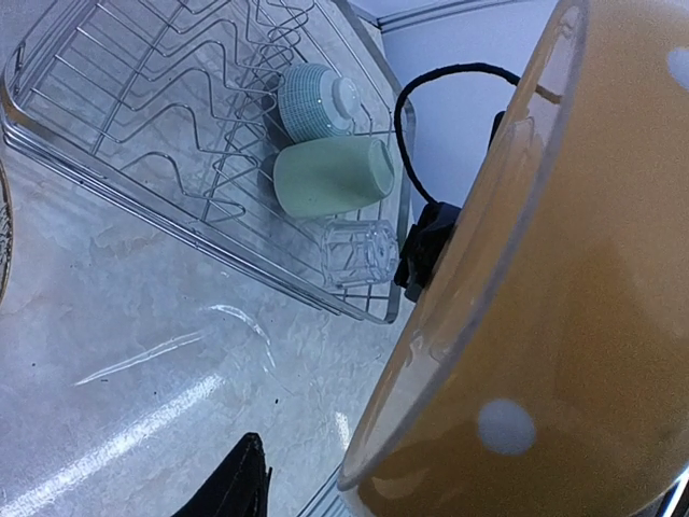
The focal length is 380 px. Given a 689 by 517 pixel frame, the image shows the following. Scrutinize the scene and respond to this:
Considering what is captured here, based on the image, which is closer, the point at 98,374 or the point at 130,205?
the point at 98,374

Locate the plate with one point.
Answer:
(559, 323)

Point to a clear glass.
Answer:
[362,250]

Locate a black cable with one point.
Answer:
(397, 116)

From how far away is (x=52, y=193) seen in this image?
20.5 centimetres

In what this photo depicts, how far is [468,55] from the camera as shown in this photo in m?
0.709

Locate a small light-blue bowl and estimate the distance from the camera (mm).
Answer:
(318, 98), 373 mm

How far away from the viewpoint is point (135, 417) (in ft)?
0.822

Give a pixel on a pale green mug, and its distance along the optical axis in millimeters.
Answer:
(328, 178), 352 millimeters

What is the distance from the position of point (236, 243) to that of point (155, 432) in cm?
19.0

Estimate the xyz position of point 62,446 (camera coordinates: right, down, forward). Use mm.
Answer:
(-199, 132, 193)

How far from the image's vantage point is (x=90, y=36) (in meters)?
0.217

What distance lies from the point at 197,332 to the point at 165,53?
25.4 centimetres

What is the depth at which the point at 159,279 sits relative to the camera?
28.5cm

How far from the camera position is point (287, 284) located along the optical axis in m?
0.423

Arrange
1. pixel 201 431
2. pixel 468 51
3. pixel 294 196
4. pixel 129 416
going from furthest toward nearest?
pixel 468 51 → pixel 294 196 → pixel 201 431 → pixel 129 416

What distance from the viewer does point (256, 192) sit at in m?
0.388

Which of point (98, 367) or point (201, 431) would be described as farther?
point (201, 431)

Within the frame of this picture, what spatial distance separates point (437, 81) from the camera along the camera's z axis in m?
0.753

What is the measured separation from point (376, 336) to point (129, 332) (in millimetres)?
423

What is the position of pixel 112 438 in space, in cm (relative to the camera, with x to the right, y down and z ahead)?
(-17.7, 13.7, 23.0)

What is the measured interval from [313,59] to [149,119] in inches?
11.61
